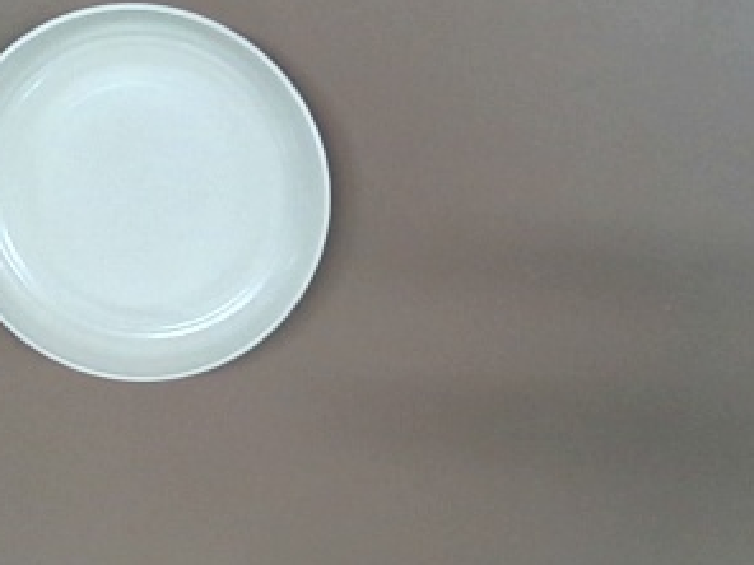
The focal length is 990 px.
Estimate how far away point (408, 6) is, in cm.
50.5
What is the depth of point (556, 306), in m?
0.549
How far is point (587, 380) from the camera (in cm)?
56.0
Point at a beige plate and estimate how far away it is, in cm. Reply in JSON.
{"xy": [138, 192], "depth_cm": 52.9}
